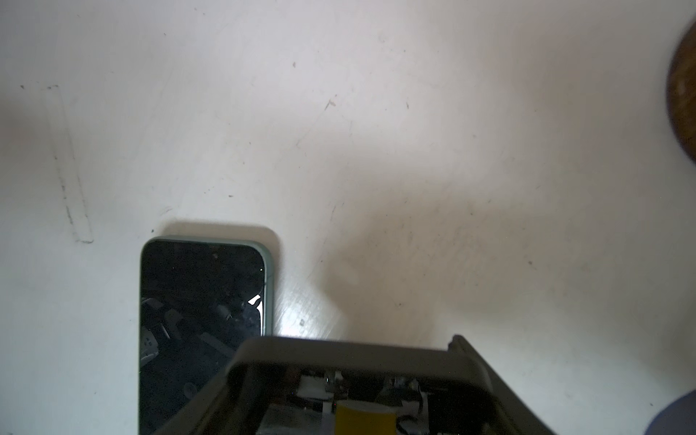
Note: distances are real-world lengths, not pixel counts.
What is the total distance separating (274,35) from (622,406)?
0.26m

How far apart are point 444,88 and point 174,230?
0.543 ft

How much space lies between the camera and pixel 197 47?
136 millimetres

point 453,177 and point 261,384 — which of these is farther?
point 453,177

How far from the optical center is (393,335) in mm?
131

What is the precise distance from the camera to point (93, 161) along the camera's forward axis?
13.9 cm

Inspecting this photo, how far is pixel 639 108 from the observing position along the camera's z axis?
0.12m

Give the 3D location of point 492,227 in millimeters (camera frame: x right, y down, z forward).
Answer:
(73, 7, 127)

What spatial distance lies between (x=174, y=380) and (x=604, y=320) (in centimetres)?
22.8

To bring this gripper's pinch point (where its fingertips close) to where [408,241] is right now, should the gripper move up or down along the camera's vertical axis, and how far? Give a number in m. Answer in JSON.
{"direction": "up", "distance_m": 0.037}

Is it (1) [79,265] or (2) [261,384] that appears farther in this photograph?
(1) [79,265]

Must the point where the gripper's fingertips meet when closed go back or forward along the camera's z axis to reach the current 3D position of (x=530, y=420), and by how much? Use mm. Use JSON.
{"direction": "back", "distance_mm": 35}

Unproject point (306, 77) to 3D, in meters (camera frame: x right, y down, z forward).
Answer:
(-0.026, -0.069, 0.133)

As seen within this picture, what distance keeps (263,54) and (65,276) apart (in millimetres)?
164

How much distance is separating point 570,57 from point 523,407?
0.508ft

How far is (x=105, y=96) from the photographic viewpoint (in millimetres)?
139

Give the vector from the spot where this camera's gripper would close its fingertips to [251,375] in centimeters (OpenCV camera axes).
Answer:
(-3.0, -0.8, -2.6)

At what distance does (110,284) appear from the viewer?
140 mm

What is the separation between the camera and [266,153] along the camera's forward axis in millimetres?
134

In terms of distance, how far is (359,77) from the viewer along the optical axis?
132 mm

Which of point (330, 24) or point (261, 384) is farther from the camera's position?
point (330, 24)

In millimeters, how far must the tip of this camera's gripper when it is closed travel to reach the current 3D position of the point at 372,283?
41

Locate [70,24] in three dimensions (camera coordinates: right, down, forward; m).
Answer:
(-0.164, -0.101, 0.141)

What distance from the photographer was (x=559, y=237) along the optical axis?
12.6 cm

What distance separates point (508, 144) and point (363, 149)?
0.08 m
